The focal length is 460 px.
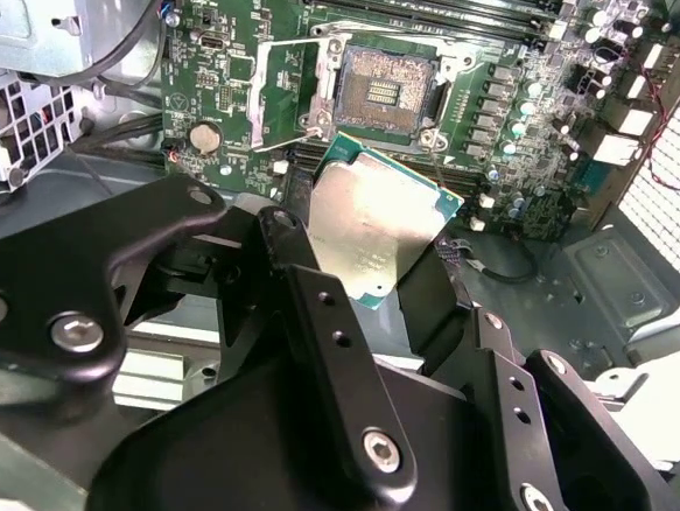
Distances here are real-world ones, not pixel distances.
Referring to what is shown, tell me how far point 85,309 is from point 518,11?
28.7 cm

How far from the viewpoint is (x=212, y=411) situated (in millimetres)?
66

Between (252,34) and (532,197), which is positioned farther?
(532,197)

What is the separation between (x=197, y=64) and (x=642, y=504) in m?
0.30

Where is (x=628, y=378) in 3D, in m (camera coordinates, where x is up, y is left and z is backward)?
(-0.063, -0.148, -0.238)

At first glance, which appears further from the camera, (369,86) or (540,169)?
(540,169)

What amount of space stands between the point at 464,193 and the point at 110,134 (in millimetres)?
258

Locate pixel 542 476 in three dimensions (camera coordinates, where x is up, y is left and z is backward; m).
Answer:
(-0.036, -0.033, -0.074)

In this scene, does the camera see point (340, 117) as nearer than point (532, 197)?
Yes

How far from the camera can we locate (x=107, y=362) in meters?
0.06

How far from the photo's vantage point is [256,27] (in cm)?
27.6

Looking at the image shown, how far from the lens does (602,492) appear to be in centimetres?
9.0

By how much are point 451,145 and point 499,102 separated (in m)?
0.04

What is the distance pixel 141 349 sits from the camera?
0.742ft

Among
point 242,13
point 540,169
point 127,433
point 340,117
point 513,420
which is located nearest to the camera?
point 127,433

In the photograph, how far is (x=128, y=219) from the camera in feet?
0.28

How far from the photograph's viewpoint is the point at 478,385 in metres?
0.10

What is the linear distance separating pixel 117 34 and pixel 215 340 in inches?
8.31

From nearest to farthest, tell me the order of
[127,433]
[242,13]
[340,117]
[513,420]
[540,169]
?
[127,433] → [513,420] → [242,13] → [340,117] → [540,169]

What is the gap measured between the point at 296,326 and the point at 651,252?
26.7 cm

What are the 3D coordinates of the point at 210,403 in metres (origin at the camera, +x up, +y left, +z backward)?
(-0.021, 0.019, -0.067)

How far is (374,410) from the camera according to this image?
0.07 meters

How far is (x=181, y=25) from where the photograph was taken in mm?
276
